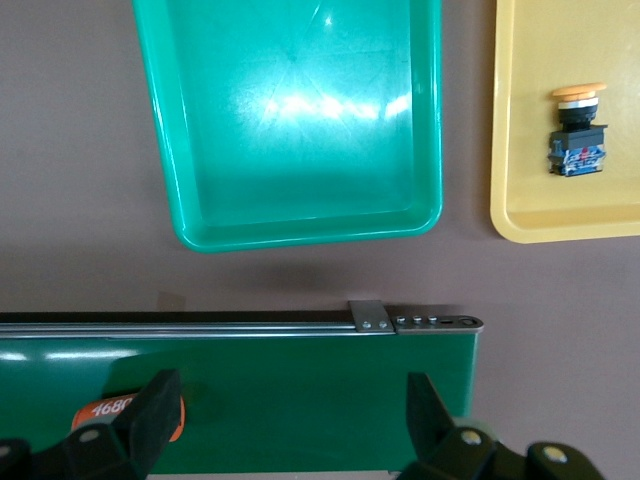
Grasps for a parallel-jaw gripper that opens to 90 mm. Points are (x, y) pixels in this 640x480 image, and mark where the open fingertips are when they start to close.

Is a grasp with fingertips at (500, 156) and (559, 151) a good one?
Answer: No

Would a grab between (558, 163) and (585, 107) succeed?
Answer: No

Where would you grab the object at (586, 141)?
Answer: [[528, 142], [614, 137]]

